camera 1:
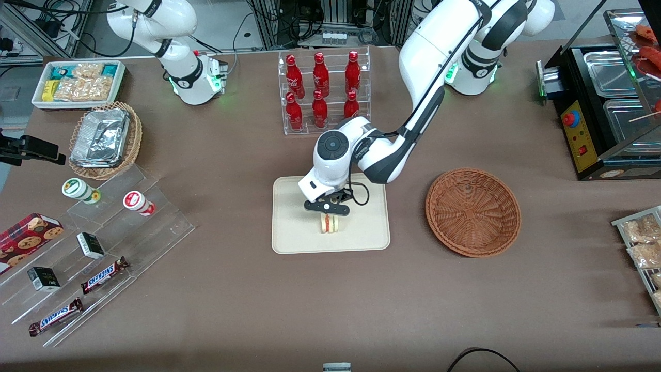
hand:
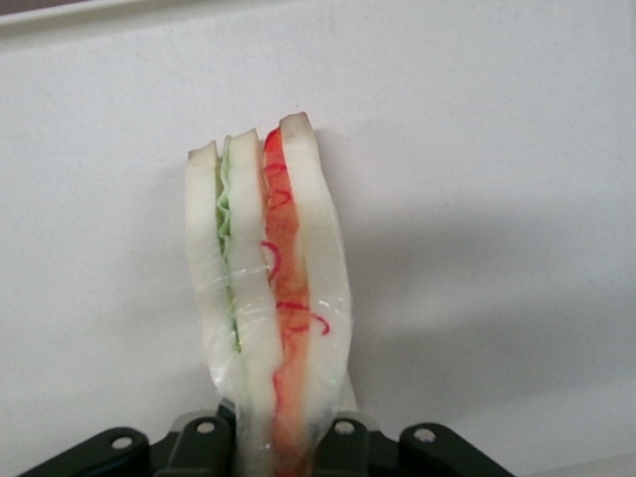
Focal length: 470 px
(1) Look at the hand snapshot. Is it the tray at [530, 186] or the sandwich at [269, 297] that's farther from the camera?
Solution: tray
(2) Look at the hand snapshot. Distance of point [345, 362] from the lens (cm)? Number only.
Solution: 13.0
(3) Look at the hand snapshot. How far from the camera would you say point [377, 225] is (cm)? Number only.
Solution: 21.0
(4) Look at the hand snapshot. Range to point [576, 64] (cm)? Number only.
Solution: 20.6
